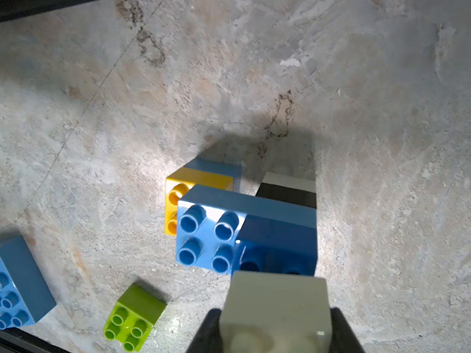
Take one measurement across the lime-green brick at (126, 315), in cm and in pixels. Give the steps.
Real size ≈ 3.2 cm
Edge pixels: (113, 307), (151, 330)
Size in pixels = √((151 - 113)² + (330 - 307)²) = 44 px
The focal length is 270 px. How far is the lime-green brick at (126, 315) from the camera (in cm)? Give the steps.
Distance from the camera = focal length · real size / size in pixels = 270 · 3.2 / 44 = 19.6 cm
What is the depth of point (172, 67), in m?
0.17
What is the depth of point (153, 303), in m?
0.21
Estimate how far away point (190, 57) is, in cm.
16.3
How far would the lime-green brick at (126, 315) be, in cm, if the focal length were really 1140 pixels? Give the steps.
Distance from the camera = focal length · real size / size in pixels = 1140 · 3.2 / 44 = 82.9 cm
